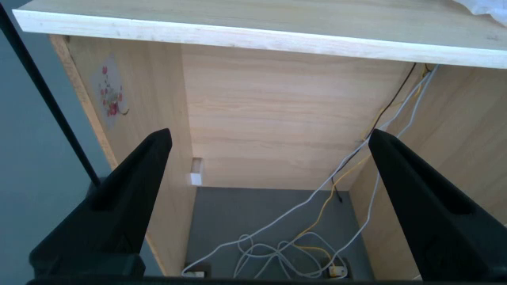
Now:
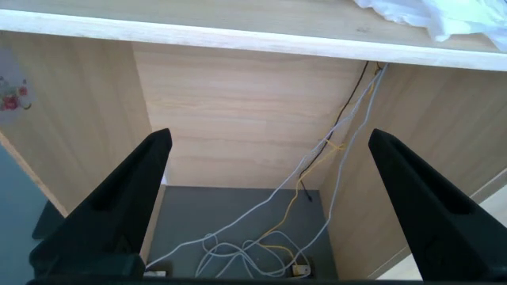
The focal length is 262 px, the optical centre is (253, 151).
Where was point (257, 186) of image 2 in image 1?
[288, 187]
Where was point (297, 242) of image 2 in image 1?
[332, 243]
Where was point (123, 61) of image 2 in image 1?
[177, 64]
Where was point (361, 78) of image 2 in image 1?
[406, 81]
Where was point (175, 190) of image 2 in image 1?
[209, 191]
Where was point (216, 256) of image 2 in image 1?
[253, 256]
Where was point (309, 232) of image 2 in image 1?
[342, 233]
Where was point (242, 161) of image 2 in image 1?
[276, 163]
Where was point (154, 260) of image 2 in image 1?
[195, 261]
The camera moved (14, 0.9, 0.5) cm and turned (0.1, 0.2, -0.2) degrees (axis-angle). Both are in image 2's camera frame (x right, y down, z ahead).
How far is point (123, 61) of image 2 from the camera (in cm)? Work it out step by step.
Match in image 1: (177, 64)
Lens distortion: small
With the camera's turn undone = (177, 64) rotated by (-0.1, -0.2, 0.2) degrees = (176, 64)
Shift in x = 176 − 123 = 53 px
Pixels from centre = 176 − 253 = -77 px
Depth = (focal length × move right − pixels from centre × move ahead) ÷ shift = (262 × 14 − (-77) × 0.5) ÷ 53 = (3668 − (-38.5)) ÷ 53 = 3706.5 ÷ 53 = 69.9 cm
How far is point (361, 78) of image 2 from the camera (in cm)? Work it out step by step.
Match in image 1: (406, 81)
Lens distortion: small
With the camera's turn undone = (406, 81) rotated by (-0.1, -0.2, 0.2) degrees = (405, 82)
Shift in x = 405 − 361 = 44 px
Pixels from centre = 405 − 253 = 152 px
Depth = (focal length × move right − pixels from centre × move ahead) ÷ shift = (262 × 14 − 152 × 0.5) ÷ 44 = (3668 − 76) ÷ 44 = 3592 ÷ 44 = 81.6 cm
